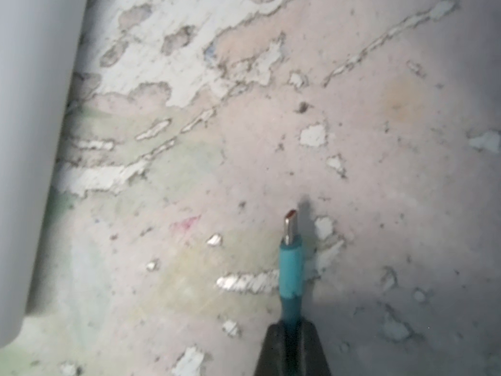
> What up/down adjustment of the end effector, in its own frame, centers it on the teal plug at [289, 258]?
The gripper should go 2.2 centimeters up.
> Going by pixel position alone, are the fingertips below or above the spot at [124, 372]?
In the image, the fingertips are above the spot at [124, 372].
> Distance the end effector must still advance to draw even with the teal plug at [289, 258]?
About 0.6 centimeters, forward only.
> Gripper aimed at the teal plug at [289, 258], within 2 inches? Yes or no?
Yes.
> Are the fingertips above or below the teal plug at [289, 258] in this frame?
The fingertips appear below the teal plug at [289, 258] in the frame.
